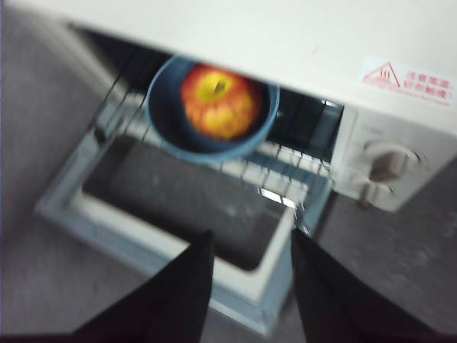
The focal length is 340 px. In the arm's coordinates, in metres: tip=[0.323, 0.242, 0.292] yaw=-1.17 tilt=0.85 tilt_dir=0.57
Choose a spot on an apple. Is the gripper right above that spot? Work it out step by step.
Apple: pixel (222, 101)
Where the gripper would land: (297, 300)
Offset right in the image ~ -0.044 m
Offset up in the image ~ 0.137 m
Image right, in the arm's axes = (cos(yaw), sin(yaw)) = (cos(-1.17), sin(-1.17)) = (0.390, -0.921)
Image up, in the arm's axes = (-sin(yaw), cos(yaw)) = (0.921, 0.390)
Move = offset right * image right + offset up * image up = -0.044 * (0.390, -0.921) + 0.137 * (0.921, 0.390) = (0.109, 0.094) m
Target = tip + move = (0.323, 0.242) + (0.109, 0.094) = (0.432, 0.336) m
Distance to move = sqrt(0.109**2 + 0.094**2) = 0.144 m
Lined up (within 0.02 m)? 0.144 >= 0.02, so no
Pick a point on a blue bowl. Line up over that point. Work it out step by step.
Blue bowl: pixel (182, 140)
Where the gripper would land: (297, 300)
Offset right in the image ~ -0.089 m
Offset up in the image ~ 0.125 m
Image right, in the arm's axes = (cos(yaw), sin(yaw)) = (cos(-1.17), sin(-1.17)) = (0.390, -0.921)
Image up, in the arm's axes = (-sin(yaw), cos(yaw)) = (0.921, 0.390)
Move = offset right * image right + offset up * image up = -0.089 * (0.390, -0.921) + 0.125 * (0.921, 0.390) = (0.080, 0.131) m
Target = tip + move = (0.323, 0.242) + (0.080, 0.131) = (0.403, 0.373) m
Distance to move = sqrt(0.080**2 + 0.131**2) = 0.153 m
Lined up to begin with (within 0.02 m)? 0.153 >= 0.02, so no
